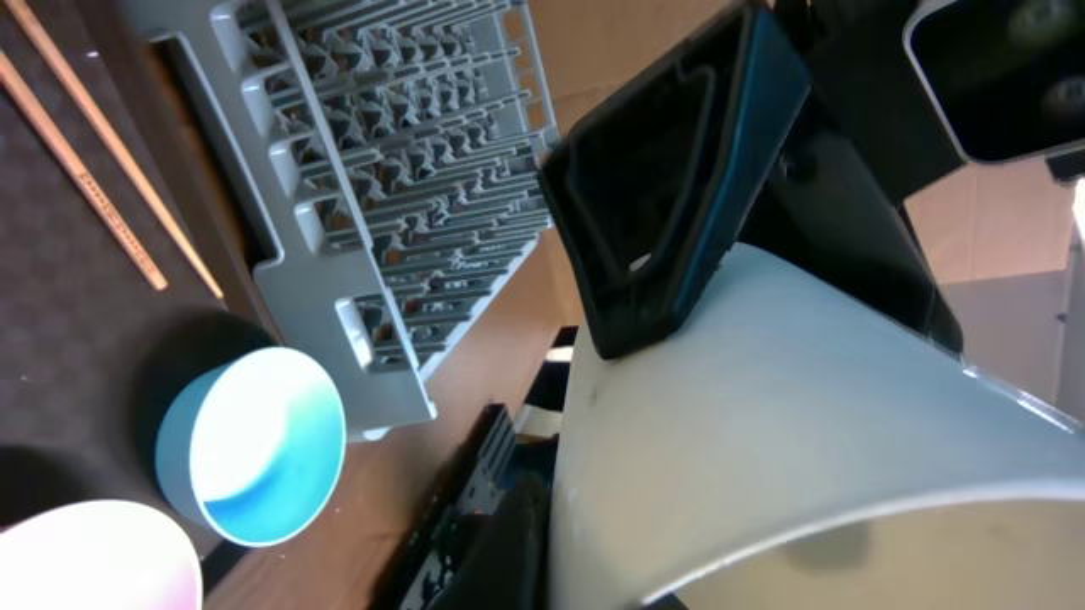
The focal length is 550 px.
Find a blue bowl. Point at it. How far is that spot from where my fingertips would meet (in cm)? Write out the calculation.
Where the fingertips would meet: at (541, 500), depth: about 9.5 cm
Blue bowl: at (256, 444), depth: about 38.0 cm
Forward = object depth - fingertip depth = 38.0 - 9.5 = 28.5 cm
Right of the fingertips: about -20.0 cm
Down from the fingertips: about 6.3 cm
Total distance = sqrt(forward^2 + right^2 + down^2) = sqrt(28.5^2 + (-20.0)^2 + 6.3^2) = 35.4 cm
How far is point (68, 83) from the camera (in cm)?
29.1
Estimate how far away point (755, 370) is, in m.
0.072
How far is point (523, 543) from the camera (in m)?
0.069
